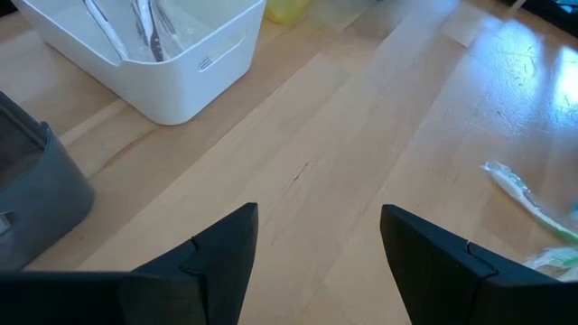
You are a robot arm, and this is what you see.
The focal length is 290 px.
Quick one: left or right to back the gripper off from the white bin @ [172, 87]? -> right
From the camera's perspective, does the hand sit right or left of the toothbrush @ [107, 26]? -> right
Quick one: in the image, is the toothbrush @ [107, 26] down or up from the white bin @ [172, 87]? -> up
